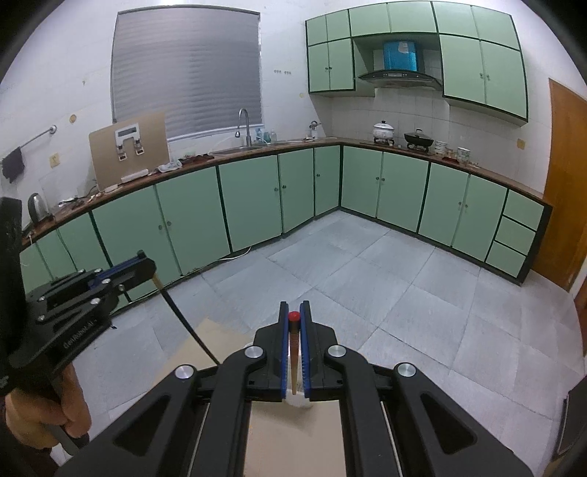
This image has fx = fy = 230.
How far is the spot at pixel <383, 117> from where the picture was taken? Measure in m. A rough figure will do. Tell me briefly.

Approximately 2.1 meters.

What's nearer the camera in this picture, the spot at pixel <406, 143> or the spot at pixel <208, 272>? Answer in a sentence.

It looks like the spot at pixel <208, 272> is nearer.

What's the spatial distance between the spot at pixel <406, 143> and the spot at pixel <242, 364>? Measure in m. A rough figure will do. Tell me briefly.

Approximately 2.6 meters.

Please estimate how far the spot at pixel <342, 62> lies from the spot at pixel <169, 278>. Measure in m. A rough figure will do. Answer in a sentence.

It's about 2.6 meters.

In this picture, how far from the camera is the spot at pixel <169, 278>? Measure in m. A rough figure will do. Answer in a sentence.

It's about 1.4 meters away.

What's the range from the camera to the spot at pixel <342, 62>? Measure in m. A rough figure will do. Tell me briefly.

Estimated at 1.7 meters.

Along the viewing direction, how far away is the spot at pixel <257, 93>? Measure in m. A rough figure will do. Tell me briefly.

Looks like 1.8 meters.

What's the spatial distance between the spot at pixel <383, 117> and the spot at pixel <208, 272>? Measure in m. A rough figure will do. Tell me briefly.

roughly 2.5 meters

